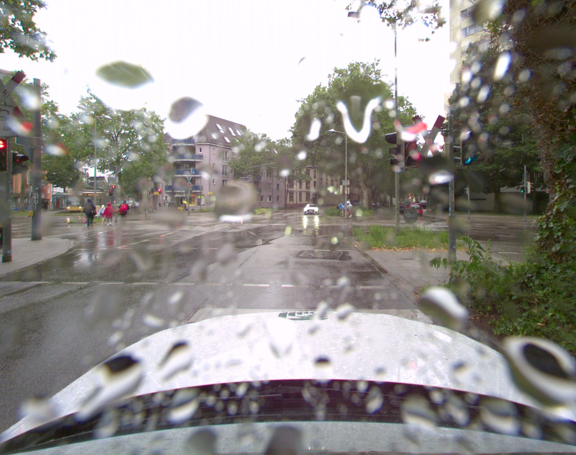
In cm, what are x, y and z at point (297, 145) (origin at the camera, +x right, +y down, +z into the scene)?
(119, -954, 3391)

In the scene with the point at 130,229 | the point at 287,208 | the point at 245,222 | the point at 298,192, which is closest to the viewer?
the point at 130,229

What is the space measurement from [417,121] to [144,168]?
112 ft

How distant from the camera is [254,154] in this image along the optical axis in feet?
172

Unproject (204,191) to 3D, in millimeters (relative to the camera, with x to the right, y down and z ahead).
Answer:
(-14917, -6395, 53678)

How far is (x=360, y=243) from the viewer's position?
33.2 feet

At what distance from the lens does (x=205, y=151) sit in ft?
174

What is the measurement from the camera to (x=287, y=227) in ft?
53.3

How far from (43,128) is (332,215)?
26.8 meters

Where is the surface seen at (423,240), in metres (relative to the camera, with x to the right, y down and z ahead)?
(4.49, 0.41, 9.75)

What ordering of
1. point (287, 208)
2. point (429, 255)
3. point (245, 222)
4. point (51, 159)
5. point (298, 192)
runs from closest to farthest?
point (429, 255) < point (51, 159) < point (245, 222) < point (287, 208) < point (298, 192)

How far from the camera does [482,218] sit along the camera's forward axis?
21.5 ft

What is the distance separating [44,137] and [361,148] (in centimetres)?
3116

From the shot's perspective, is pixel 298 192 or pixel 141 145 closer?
pixel 141 145

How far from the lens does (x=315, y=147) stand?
109 feet

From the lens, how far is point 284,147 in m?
61.3

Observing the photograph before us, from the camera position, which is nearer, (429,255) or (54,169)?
(429,255)

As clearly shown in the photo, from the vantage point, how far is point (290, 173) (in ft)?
207

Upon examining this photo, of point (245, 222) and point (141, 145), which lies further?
point (141, 145)

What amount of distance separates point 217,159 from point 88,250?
127ft

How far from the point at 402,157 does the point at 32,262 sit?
9.78 metres

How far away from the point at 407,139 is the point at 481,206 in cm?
221

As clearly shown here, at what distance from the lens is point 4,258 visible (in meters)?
8.46
